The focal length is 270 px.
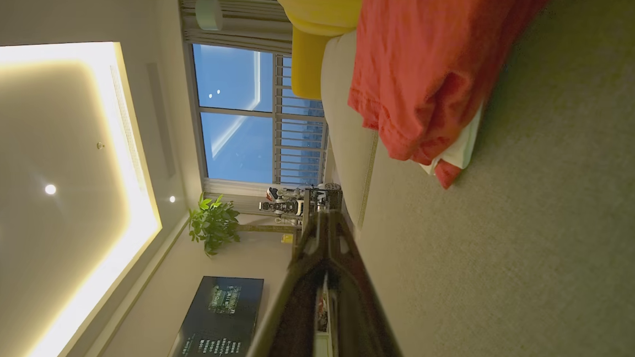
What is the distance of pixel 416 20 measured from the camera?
0.151m

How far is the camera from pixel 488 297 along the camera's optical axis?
6.52 inches

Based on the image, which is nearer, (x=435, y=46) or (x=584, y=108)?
(x=584, y=108)

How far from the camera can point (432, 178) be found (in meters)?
0.237

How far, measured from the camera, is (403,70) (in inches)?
6.71

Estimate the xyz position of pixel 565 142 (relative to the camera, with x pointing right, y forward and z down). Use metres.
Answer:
(0.111, 0.116, -0.016)

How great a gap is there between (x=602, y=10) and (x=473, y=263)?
150 millimetres

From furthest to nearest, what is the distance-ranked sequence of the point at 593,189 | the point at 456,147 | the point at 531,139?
the point at 456,147 → the point at 531,139 → the point at 593,189

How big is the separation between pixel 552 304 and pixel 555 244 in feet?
0.096

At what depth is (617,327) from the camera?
9.7 cm

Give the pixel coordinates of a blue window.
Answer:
(235, 113)

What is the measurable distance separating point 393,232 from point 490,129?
8.38 inches

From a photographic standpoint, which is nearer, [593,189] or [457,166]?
[593,189]

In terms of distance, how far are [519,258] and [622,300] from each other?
0.048 m

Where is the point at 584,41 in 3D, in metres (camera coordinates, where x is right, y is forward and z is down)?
(0.113, 0.106, -0.058)

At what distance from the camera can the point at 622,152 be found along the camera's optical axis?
0.306 ft

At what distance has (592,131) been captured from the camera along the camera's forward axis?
10.4 centimetres

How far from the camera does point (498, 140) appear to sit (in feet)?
0.515

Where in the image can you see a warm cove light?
(80, 53)
